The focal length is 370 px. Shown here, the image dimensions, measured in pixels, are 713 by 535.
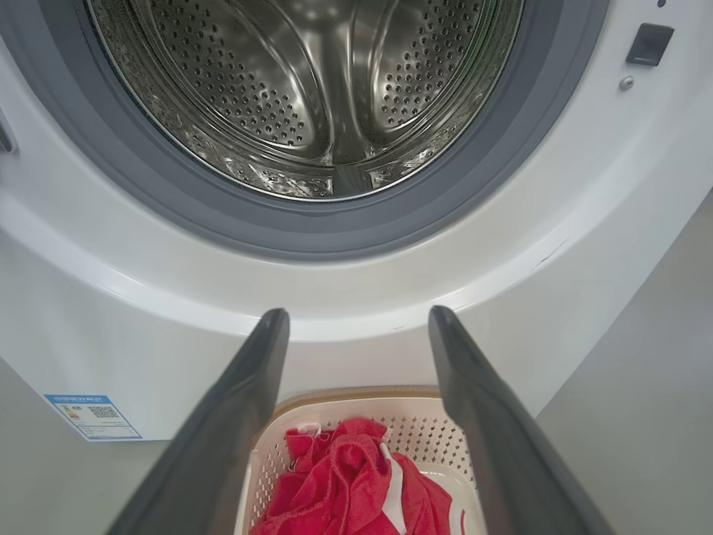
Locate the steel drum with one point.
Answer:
(312,89)

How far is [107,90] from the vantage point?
0.711 feet

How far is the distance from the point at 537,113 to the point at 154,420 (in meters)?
0.477

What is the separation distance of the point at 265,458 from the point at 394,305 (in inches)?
7.59

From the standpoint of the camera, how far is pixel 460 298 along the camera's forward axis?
31.4cm

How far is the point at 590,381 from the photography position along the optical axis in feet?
1.823

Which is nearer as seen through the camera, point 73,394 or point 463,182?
point 463,182

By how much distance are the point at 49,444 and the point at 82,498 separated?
0.095 meters

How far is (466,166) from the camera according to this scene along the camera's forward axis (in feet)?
0.825

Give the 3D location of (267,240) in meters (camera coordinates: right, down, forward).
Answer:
(-0.068, -0.020, 0.276)

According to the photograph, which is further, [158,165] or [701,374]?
[701,374]

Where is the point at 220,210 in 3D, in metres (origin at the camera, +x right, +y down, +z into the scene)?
(-0.098, -0.041, 0.261)

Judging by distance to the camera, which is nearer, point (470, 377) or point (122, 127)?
point (470, 377)

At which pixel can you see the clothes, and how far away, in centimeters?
[358,483], 28.8 centimeters

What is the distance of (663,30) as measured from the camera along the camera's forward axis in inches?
7.51

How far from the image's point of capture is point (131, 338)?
30.8cm

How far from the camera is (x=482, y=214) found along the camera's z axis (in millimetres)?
272

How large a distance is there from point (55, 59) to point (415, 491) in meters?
0.416

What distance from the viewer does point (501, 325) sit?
0.333 m
